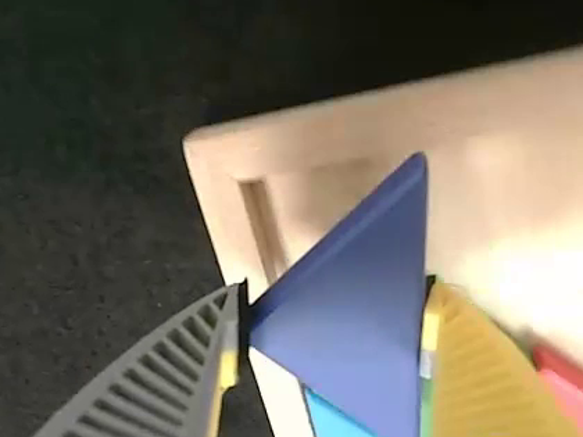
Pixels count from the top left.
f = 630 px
**Please tell me whether the blue triangle at (353, 286) or pixel (4, 250) is farther from the camera.**
pixel (4, 250)

**In this picture, how far from the camera is pixel (399, 305) (mm)?**
115

**what depth is pixel (555, 82) at
Measure in mm.**
109

**Tell me the distance from the camera to pixel (206, 125). Measure in mm.**
126

**Estimate how far from the lens pixel (368, 268) is. Measure in mm.**
111

**Estimate the distance between the camera and pixel (146, 124). Measure in mm.**
128

**distance pixel (475, 138) and the blue triangle at (353, 286)
Measure in mm.**
35

**What distance separates pixel (475, 138) from the camera (mm)?**
116

